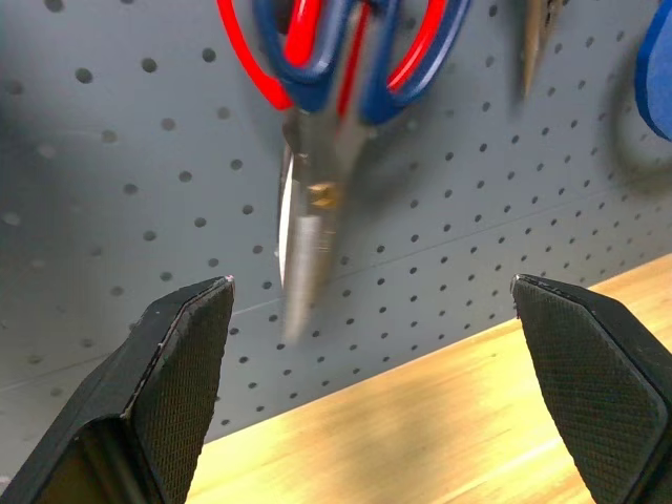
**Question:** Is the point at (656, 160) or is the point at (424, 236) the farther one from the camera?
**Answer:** point at (656, 160)

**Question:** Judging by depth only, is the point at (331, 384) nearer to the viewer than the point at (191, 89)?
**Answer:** no

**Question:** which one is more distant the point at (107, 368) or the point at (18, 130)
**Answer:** point at (18, 130)

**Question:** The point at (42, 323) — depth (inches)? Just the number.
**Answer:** 8.0

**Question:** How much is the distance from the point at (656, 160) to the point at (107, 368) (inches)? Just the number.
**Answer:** 15.2

